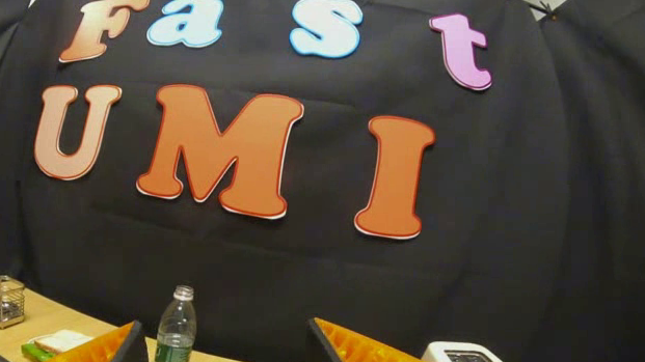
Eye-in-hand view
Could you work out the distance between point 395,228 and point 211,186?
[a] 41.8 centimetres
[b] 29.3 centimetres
[a]
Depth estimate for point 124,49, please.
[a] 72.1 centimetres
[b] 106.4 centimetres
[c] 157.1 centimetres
[a]
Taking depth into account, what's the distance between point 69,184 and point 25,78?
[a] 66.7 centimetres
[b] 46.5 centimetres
[b]
